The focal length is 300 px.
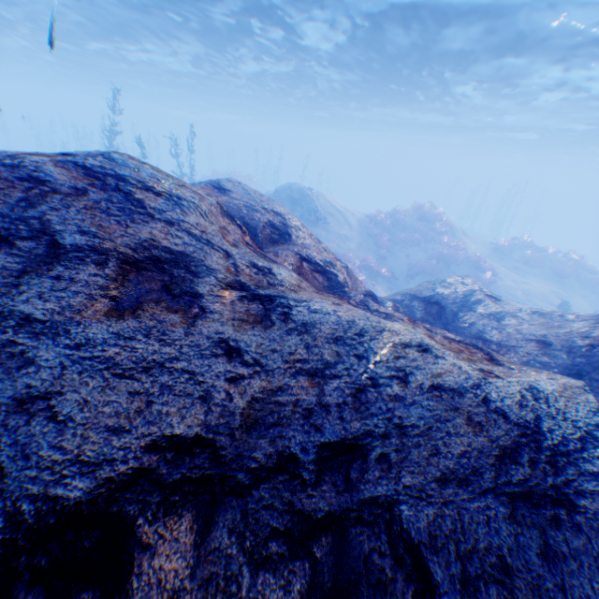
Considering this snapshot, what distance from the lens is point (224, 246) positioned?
3268 mm

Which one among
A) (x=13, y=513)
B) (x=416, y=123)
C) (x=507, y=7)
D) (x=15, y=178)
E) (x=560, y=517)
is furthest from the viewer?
(x=416, y=123)

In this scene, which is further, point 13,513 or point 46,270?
point 46,270

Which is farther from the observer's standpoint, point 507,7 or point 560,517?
point 507,7

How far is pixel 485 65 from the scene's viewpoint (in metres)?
17.7

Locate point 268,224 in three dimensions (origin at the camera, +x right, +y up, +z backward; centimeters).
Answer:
(-56, 136, -539)

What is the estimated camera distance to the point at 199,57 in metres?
23.5

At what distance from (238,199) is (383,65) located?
68.4 ft

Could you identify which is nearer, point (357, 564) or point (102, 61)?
point (357, 564)

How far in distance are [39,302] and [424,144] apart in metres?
63.7

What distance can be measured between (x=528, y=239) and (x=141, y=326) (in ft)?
93.2

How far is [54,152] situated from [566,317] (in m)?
54.3

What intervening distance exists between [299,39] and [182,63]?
1375 centimetres

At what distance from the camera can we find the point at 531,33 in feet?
44.4

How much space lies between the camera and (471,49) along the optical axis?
15844 millimetres

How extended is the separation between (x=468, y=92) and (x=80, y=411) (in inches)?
1181

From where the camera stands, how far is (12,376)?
1.85 metres

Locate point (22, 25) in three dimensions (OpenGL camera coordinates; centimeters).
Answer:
(-2040, 2020, -2209)

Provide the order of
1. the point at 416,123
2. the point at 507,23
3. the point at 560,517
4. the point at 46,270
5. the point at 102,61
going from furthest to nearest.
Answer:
1. the point at 416,123
2. the point at 102,61
3. the point at 507,23
4. the point at 46,270
5. the point at 560,517

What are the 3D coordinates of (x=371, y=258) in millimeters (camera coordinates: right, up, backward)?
(4471, 2542, -18703)

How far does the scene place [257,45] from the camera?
19453 millimetres

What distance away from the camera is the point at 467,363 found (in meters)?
3.06

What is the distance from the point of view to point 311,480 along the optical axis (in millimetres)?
2150
